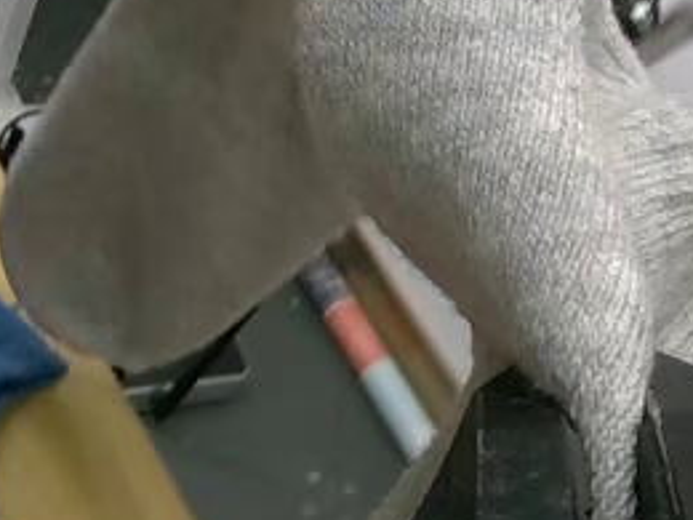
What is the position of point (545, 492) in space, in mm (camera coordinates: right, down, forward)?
(13, 15, 68)

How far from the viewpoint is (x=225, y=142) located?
0.201 m

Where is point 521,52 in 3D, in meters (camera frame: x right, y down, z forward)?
(0.016, -0.019, 0.093)

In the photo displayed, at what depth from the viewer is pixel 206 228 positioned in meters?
0.216

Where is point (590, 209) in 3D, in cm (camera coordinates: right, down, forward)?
(2.0, -0.4, 8.4)

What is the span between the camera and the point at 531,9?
95 millimetres

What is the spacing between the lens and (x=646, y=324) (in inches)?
3.18

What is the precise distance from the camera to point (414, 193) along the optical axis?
95 millimetres

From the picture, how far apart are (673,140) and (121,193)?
146 millimetres

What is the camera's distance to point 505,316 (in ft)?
0.277

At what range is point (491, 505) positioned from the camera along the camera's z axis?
67mm

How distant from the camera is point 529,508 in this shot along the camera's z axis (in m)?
0.067

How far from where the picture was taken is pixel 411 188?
95mm
